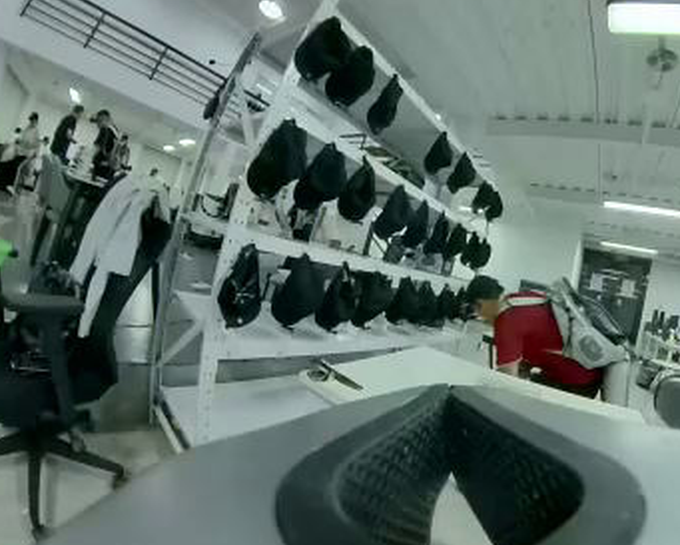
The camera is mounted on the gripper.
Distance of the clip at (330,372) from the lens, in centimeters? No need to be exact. About 70 centimeters
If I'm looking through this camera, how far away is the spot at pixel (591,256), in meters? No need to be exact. About 4.40 meters
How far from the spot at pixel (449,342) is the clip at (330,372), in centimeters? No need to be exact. About 179 centimeters
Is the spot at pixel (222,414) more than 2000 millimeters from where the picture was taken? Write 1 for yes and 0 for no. 0
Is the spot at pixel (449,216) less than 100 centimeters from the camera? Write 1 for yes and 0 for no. 0
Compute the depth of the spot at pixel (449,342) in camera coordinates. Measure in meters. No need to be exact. About 2.23 meters
